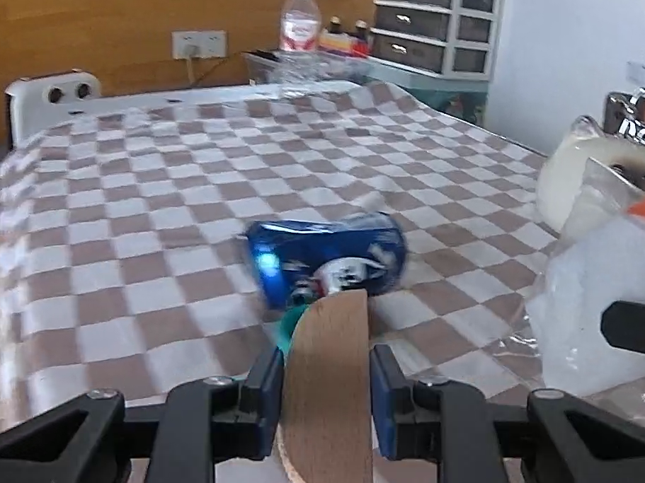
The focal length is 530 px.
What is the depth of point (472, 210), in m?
0.532
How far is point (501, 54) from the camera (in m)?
1.421
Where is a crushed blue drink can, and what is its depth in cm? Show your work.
Pixel: (328, 262)
Opposite edges: (252, 270), (406, 242)
Size in pixels = √((406 − 252)² + (270 − 242)²) = 157 px
True size ≈ 10.1 cm
Depth = focal length × true size / size in pixels = 530 × 10.1 / 157 = 34.1 cm
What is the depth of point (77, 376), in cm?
26.7
